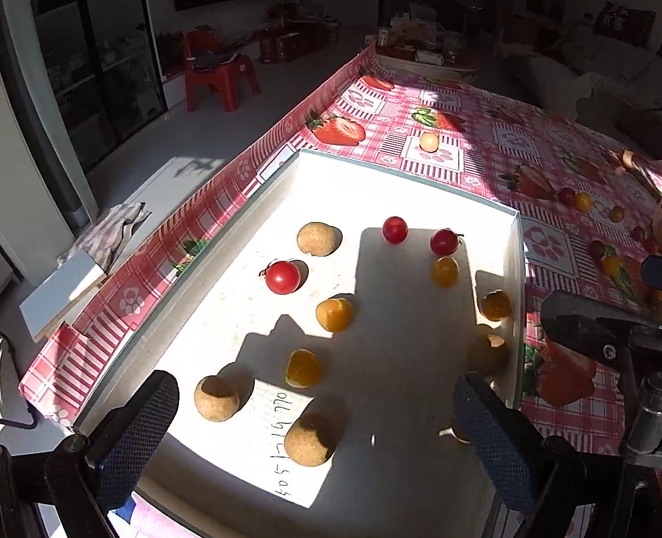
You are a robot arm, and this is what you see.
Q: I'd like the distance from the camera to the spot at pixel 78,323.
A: 144 mm
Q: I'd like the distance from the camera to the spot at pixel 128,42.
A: 1279 mm
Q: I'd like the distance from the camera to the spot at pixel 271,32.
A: 2627 mm
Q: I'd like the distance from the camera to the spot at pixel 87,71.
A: 1112 mm
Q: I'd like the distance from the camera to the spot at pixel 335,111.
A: 418 mm
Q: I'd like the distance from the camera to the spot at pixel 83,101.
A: 1167 mm
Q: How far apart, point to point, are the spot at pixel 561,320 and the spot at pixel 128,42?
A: 2122 mm
